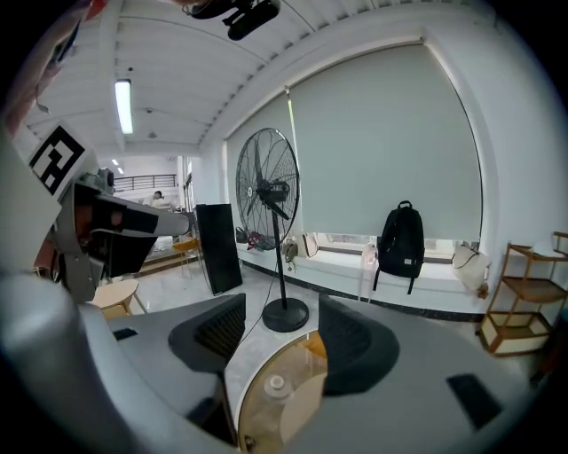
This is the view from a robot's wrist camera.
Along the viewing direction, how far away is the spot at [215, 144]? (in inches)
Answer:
90.4 in
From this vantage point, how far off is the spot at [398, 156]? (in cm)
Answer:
77.3 cm
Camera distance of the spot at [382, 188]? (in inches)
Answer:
35.6 in
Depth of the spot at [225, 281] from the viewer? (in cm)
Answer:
140.6 cm
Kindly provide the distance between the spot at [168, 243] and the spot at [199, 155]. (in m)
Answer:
2.426 m
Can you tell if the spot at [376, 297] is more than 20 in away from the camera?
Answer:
yep
